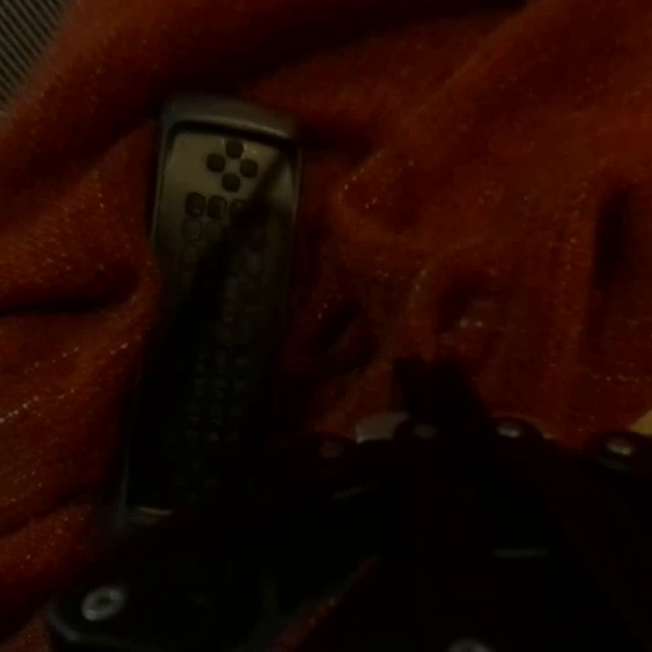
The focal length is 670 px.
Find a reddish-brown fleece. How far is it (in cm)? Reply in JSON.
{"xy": [597, 158], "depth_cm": 20.4}
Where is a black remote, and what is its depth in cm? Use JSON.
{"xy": [226, 178], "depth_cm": 22.3}
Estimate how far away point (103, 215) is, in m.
0.21
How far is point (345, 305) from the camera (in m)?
0.24
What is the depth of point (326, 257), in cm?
23.4
